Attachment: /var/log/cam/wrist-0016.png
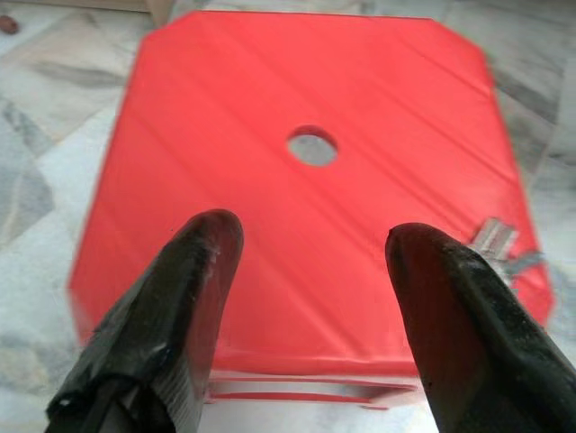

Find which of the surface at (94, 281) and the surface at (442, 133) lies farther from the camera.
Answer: the surface at (442, 133)
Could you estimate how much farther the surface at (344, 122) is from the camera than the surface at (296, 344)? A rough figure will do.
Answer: 6 cm
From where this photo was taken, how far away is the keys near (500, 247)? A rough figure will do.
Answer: 20 cm
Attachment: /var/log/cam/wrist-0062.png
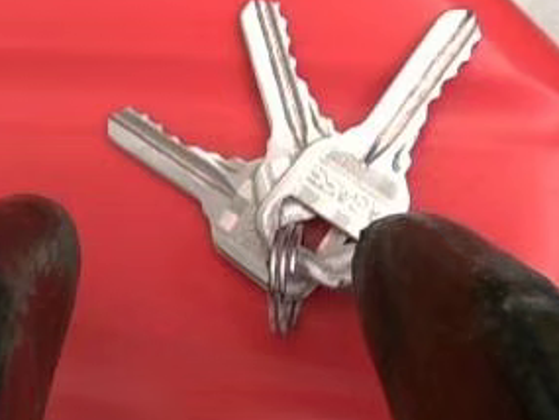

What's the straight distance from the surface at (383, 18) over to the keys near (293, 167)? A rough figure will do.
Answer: 3 cm
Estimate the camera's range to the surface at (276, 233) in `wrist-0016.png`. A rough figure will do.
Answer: 21 cm
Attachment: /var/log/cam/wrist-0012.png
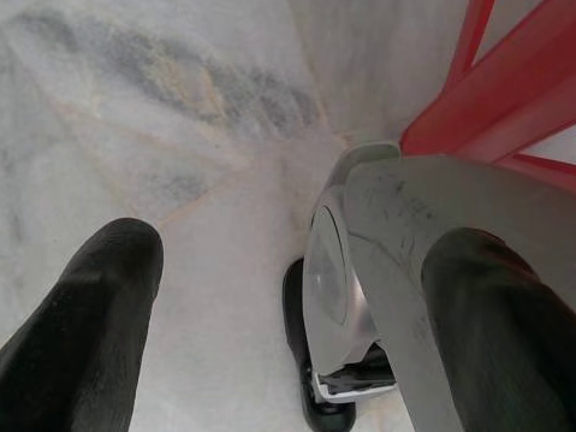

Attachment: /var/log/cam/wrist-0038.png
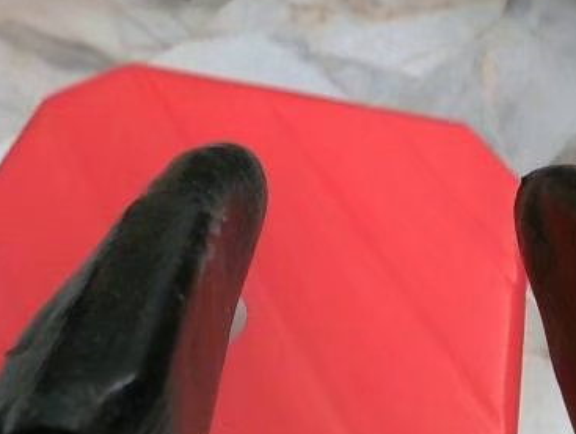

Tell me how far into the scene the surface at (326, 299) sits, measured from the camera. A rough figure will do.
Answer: 28 cm
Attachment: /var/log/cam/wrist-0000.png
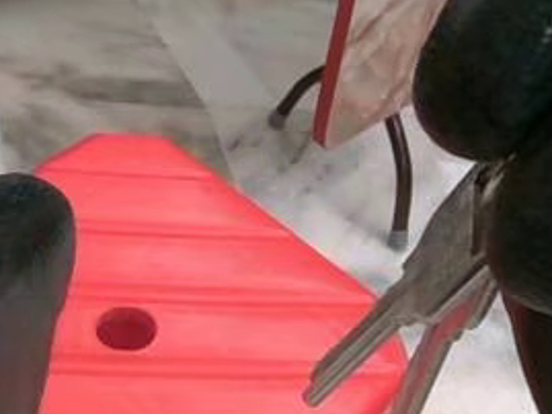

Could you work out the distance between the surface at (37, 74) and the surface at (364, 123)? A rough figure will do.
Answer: 54 cm
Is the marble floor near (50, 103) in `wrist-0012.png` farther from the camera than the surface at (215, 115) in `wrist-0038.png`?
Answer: yep
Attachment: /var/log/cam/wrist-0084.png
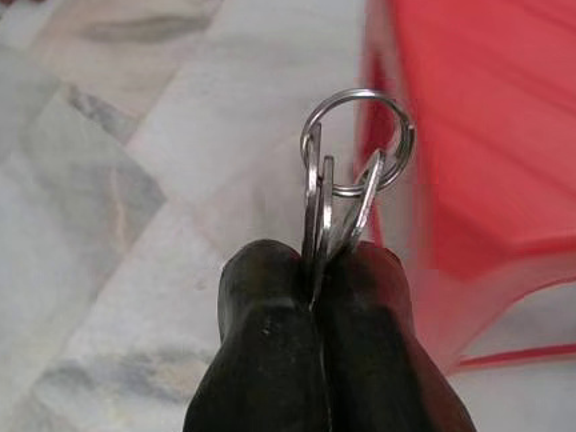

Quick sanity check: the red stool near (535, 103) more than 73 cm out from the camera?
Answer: nope
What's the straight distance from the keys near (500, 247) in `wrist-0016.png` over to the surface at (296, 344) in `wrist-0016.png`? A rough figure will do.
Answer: 12 cm
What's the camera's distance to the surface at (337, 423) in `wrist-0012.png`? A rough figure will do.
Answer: 55 cm
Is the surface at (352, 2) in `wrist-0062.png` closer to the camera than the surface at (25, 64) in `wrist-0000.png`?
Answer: yep
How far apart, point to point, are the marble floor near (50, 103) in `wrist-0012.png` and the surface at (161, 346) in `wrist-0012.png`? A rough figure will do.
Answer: 32 cm
